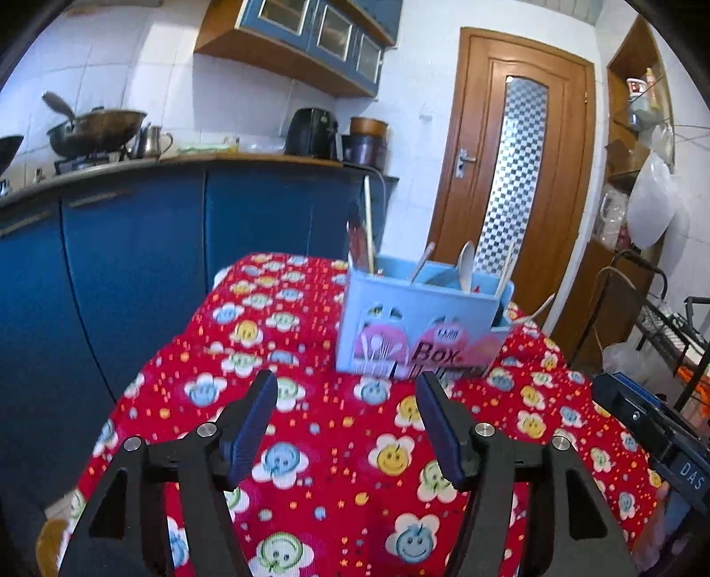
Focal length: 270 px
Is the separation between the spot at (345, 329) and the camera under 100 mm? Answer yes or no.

no

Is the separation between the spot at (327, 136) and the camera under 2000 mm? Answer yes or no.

yes

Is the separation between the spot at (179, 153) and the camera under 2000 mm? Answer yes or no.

yes

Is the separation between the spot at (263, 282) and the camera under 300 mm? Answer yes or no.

no

